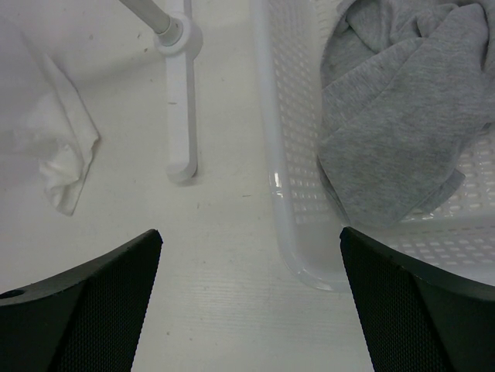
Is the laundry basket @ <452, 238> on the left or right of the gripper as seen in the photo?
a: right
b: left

a

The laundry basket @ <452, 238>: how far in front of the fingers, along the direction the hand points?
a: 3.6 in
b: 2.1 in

b

